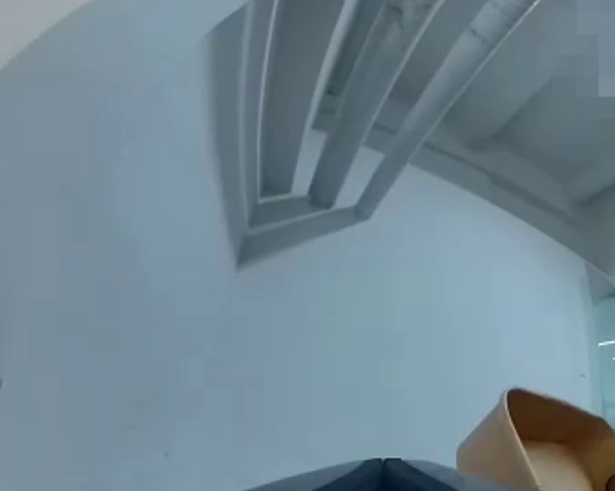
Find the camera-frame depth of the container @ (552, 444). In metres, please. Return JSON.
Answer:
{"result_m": 0.109}
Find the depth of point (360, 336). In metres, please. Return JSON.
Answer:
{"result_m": 1.208}
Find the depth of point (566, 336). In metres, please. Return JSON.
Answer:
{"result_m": 1.476}
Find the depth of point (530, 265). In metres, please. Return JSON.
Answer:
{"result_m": 1.683}
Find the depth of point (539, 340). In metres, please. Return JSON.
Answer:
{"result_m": 1.402}
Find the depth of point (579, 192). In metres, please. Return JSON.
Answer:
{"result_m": 2.462}
